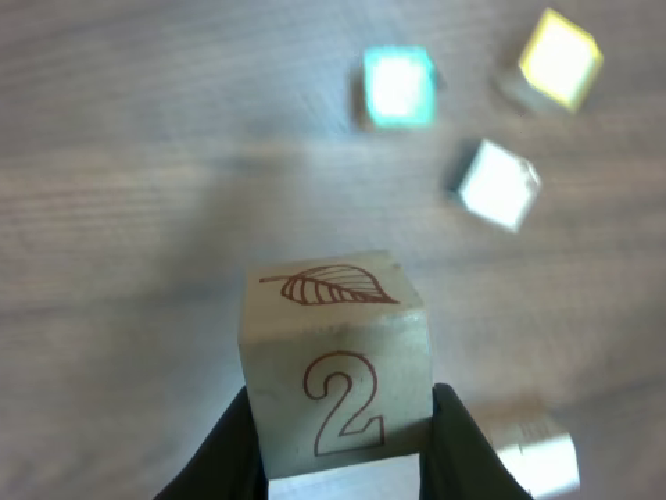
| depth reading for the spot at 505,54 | 235 millimetres |
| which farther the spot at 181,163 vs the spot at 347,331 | The spot at 181,163 |
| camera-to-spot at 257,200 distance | 238 millimetres |
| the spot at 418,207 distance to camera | 248 millimetres |
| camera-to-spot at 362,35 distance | 227 millimetres |
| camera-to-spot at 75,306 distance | 239 millimetres |
